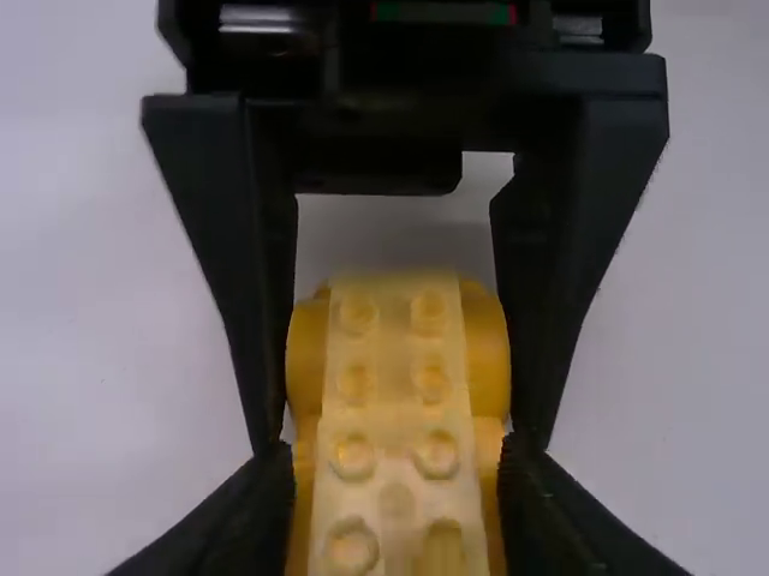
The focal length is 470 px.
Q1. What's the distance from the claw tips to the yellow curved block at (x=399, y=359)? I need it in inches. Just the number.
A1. 0.8

